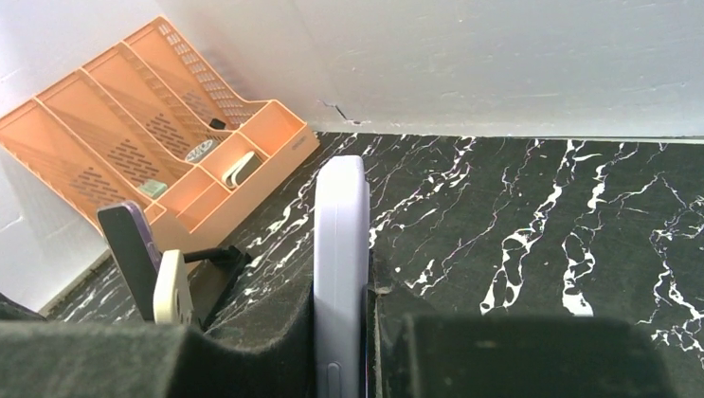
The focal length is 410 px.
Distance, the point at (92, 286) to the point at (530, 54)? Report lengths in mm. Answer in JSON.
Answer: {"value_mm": 764}
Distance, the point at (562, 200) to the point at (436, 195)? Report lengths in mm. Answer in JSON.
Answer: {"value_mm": 128}
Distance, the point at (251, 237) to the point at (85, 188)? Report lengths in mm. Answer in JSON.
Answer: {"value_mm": 399}
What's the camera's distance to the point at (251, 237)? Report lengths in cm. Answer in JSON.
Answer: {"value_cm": 57.2}
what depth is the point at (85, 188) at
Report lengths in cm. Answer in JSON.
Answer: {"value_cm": 76.0}
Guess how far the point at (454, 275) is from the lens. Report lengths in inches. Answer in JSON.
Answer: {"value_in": 13.6}
